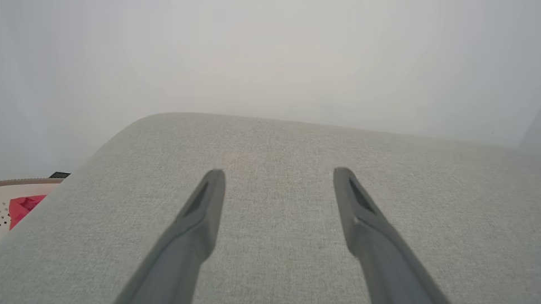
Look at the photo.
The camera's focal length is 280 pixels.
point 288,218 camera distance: 0.300 m
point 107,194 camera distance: 0.335 m
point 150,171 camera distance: 0.367 m
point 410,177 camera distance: 0.372 m
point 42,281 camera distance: 0.239 m
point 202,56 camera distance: 0.667 m
